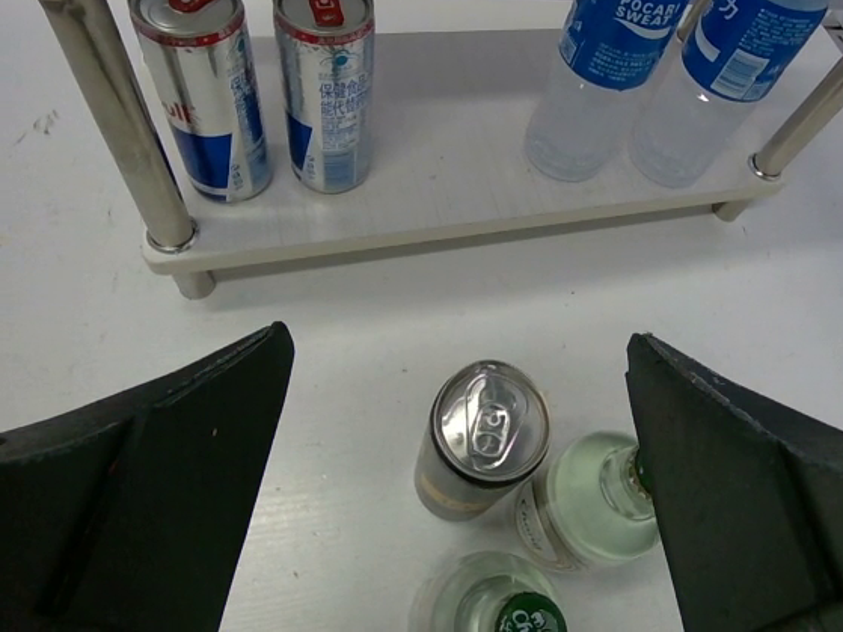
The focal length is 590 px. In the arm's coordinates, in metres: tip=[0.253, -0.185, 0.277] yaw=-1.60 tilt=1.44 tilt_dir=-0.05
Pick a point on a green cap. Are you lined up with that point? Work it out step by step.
Green cap: pixel (528, 608)
Spot straight below the gripper: (378, 518)
Error right in the image: about 0.047 m
Error up in the image: about -0.054 m
Image right, in the arm's axes = (cos(yaw), sin(yaw)) = (cos(-1.60), sin(-1.60)) = (-0.029, -1.000)
Image up, in the arm's axes = (-sin(yaw), cos(yaw)) = (1.000, -0.029)
Move = error right * image right + error up * image up = 0.047 * (-0.029, -1.000) + (-0.054) * (1.000, -0.029) = (-0.055, -0.045) m
Goal = tip + move = (0.253, -0.185) + (-0.055, -0.045) = (0.198, -0.230) m
Distance to move = sqrt((-0.055)^2 + (-0.045)^2) = 0.071 m
Lined up (within 0.02 m)? 0.071 >= 0.02, so no
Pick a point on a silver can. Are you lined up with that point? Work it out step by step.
Silver can: pixel (323, 6)
Spot straight below the gripper: (378, 518)
Error right in the image: about -0.066 m
Error up in the image: about 0.209 m
Image right, in the arm's axes = (cos(yaw), sin(yaw)) = (cos(-1.60), sin(-1.60)) = (-0.029, -1.000)
Image up, in the arm's axes = (-sin(yaw), cos(yaw)) = (1.000, -0.029)
Move = error right * image right + error up * image up = -0.066 * (-0.029, -1.000) + 0.209 * (1.000, -0.029) = (0.211, 0.060) m
Goal = tip + move = (0.253, -0.185) + (0.211, 0.060) = (0.464, -0.125) m
Distance to move = sqrt(0.211^2 + 0.060^2) = 0.219 m
Lined up (within 0.02 m)? 0.219 >= 0.02, so no
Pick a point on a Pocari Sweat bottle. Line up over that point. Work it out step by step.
Pocari Sweat bottle: pixel (769, 5)
Spot straight below the gripper: (378, 518)
Error right in the image: about 0.178 m
Error up in the image: about 0.246 m
Image right, in the arm's axes = (cos(yaw), sin(yaw)) = (cos(-1.60), sin(-1.60)) = (-0.029, -1.000)
Image up, in the arm's axes = (-sin(yaw), cos(yaw)) = (1.000, -0.029)
Move = error right * image right + error up * image up = 0.178 * (-0.029, -1.000) + 0.246 * (1.000, -0.029) = (0.241, -0.185) m
Goal = tip + move = (0.253, -0.185) + (0.241, -0.185) = (0.494, -0.370) m
Distance to move = sqrt(0.241^2 + (-0.185)^2) = 0.304 m
Lined up already (within 0.02 m)? 0.304 >= 0.02, so no
